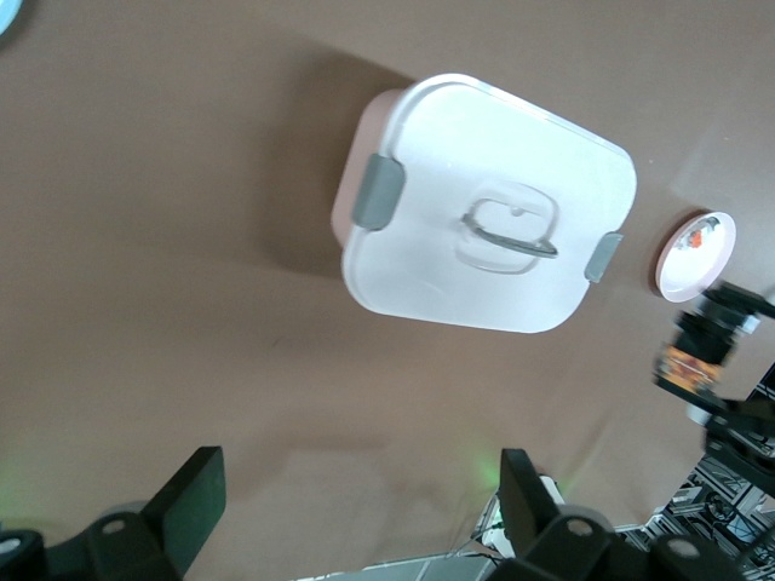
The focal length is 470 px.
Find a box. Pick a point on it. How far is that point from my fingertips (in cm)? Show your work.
Where the fingertips would meet: at (361, 473), depth ≈ 16.4 cm
Box: at (484, 291), depth ≈ 52.3 cm
Ahead = object depth − fingertip depth = 52.3 − 16.4 = 35.9 cm
Right of the fingertips ≈ 11.4 cm
Down from the fingertips ≈ -6.7 cm
Distance = √(ahead² + right² + down²) = √(35.9² + 11.4² + (-6.7)²) = 38.3 cm
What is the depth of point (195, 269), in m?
0.542
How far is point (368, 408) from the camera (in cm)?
75.1
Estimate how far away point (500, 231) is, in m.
0.492
